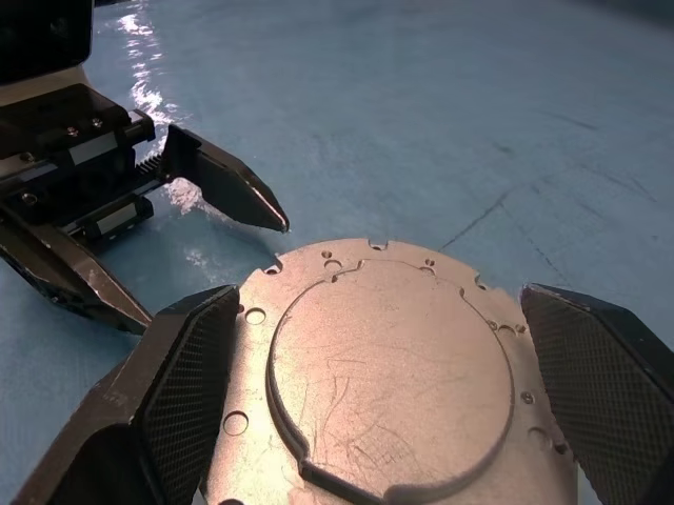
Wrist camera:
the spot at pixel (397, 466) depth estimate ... 7 centimetres
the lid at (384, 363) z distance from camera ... 9 centimetres
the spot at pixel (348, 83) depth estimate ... 33 centimetres
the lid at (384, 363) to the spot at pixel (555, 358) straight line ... 4 centimetres
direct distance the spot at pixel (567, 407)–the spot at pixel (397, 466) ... 4 centimetres
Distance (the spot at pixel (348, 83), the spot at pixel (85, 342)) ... 26 centimetres
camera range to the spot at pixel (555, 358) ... 9 centimetres
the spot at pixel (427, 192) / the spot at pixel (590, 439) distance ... 16 centimetres
